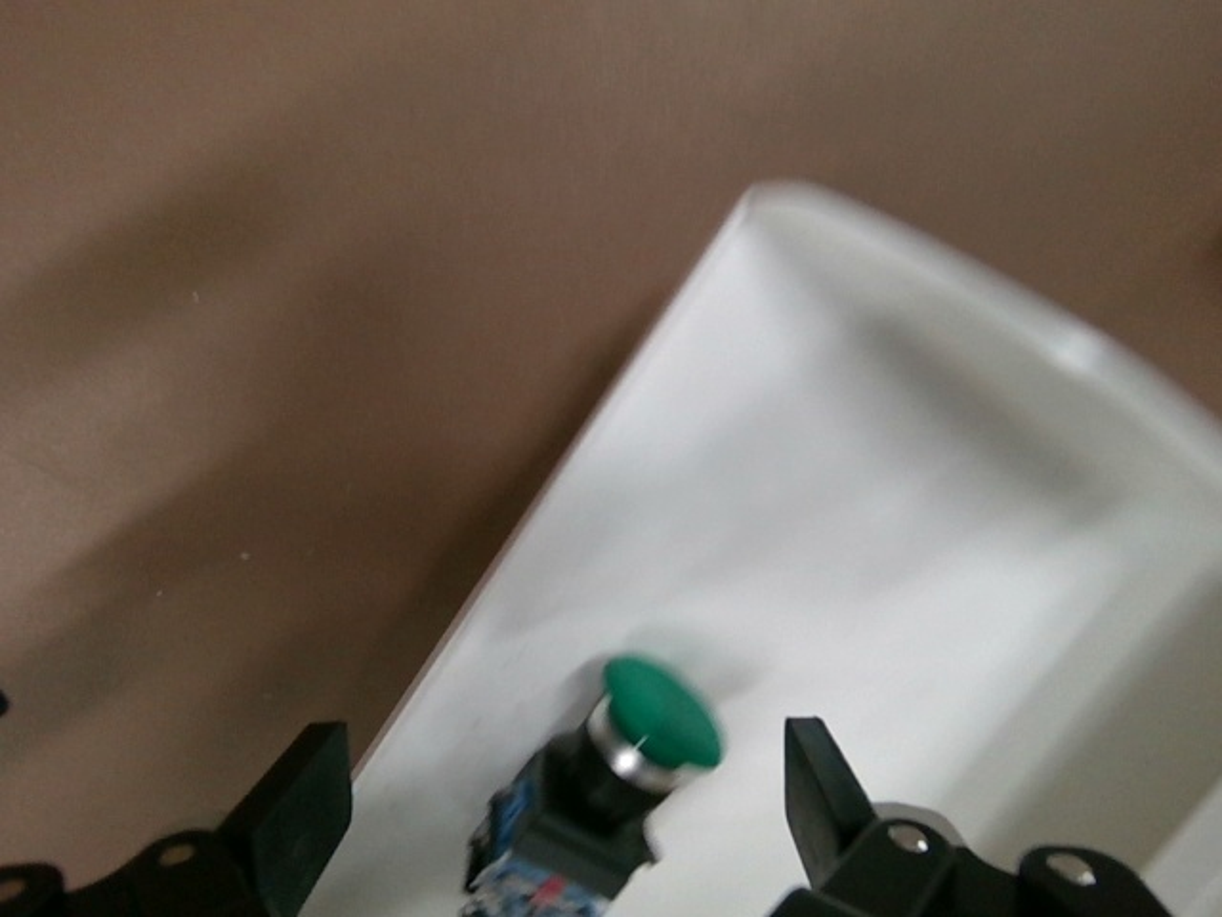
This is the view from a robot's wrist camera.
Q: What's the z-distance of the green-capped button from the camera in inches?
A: roughly 7 inches
